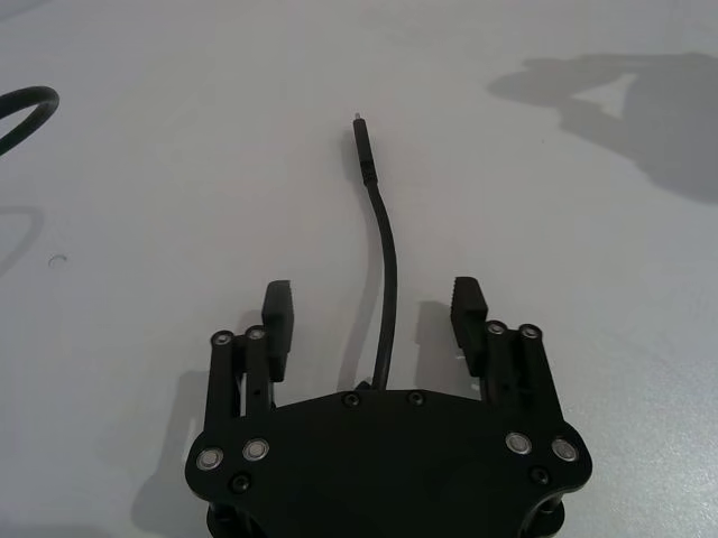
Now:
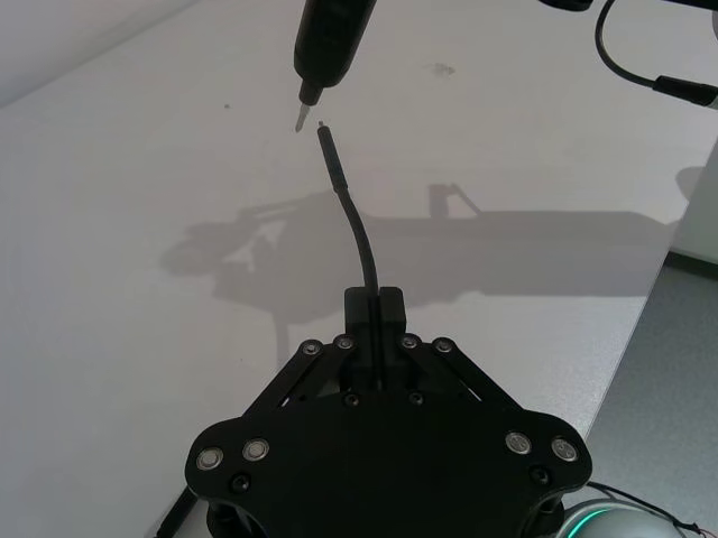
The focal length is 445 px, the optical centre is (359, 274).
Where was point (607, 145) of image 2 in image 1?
out of view
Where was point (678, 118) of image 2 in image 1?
out of view
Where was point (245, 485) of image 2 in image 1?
on the gripper
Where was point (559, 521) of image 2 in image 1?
on the gripper
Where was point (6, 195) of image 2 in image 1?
[117, 63]
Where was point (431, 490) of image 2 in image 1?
on the gripper
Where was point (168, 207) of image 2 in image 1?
[301, 90]
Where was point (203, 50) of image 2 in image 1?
out of view
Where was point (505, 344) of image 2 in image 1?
out of view
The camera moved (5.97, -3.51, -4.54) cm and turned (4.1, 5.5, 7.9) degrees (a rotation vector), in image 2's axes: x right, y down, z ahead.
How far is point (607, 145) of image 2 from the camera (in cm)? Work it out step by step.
In image 1: out of view, so can't triangulate
Depth ≈ 30.7 cm
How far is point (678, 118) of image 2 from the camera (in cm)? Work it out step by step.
In image 1: out of view, so can't triangulate
Depth ≈ 31.8 cm
